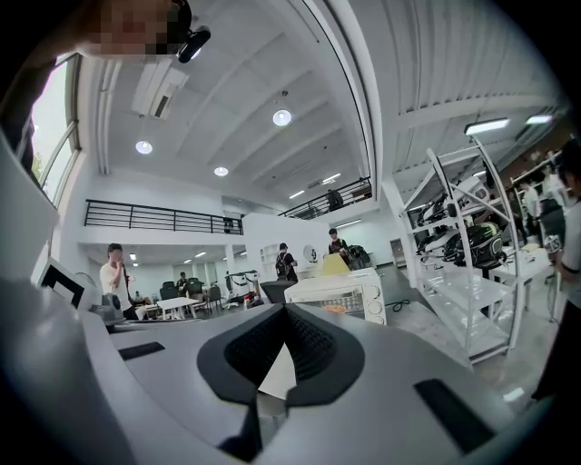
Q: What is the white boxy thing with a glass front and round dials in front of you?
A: It looks like a toaster oven.
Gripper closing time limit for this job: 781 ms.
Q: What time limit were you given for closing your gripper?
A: 781 ms
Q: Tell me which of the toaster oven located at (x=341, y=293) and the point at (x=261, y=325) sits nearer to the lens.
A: The point at (x=261, y=325).
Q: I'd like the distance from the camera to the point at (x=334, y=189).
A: Roughly 600 cm.
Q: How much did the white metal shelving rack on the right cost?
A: Can't tell from the photo.
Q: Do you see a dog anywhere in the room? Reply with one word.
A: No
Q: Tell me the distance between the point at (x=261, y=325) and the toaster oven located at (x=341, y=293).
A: Roughly 55 cm.
